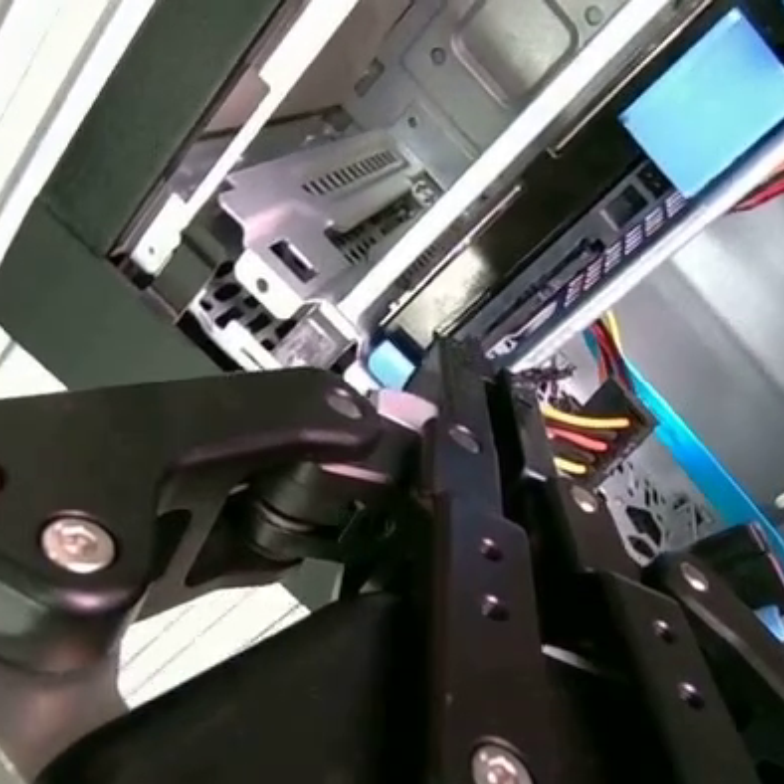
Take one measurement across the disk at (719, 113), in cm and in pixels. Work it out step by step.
True size ≈ 2.1 cm
Opposite edges: (675, 62), (748, 146)
Size in pixels = √((748 - 675)² + (146 - 62)²) = 111 px
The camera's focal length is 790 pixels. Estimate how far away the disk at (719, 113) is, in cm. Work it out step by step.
Distance from the camera = focal length · true size / size in pixels = 790 · 2.1 / 111 = 14.9 cm
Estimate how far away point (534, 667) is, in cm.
7.9
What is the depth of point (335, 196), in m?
0.228
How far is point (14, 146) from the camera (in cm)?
35.4
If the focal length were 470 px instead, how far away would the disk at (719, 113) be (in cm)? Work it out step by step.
Distance from the camera = focal length · true size / size in pixels = 470 · 2.1 / 111 = 8.9 cm
